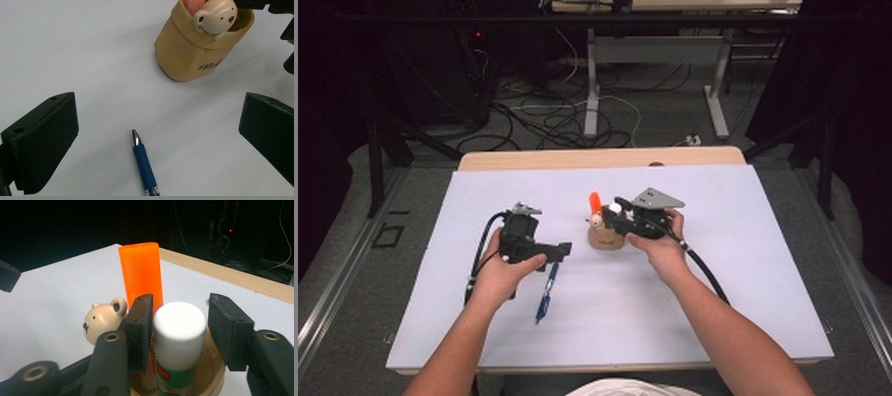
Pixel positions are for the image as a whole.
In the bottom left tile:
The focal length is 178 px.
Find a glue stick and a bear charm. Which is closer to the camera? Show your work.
Glue stick: pixel (178, 338), depth ≈ 7.0 cm
Bear charm: pixel (101, 318), depth ≈ 9.3 cm
Compare the depths: 7.0 < 9.3
Closer: glue stick
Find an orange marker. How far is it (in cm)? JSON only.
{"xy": [141, 274], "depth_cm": 10.5}
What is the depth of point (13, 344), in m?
0.21
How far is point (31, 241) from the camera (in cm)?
81.7
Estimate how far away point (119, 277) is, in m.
0.35
